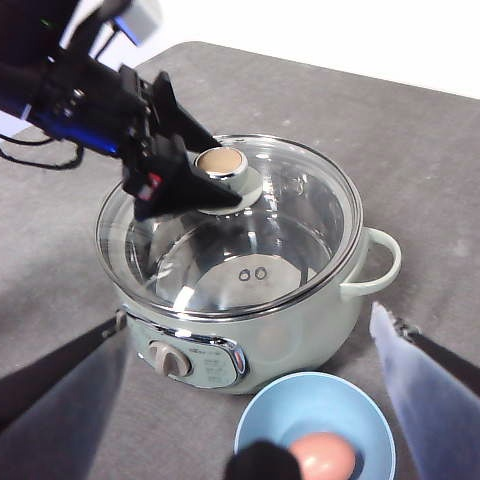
From the camera's view, relative to the brown egg at (324, 455), the lid at (198, 265) is on the left.
Toward the brown egg at (324, 455), the lid at (198, 265) must move in the image in this vertical direction: down.
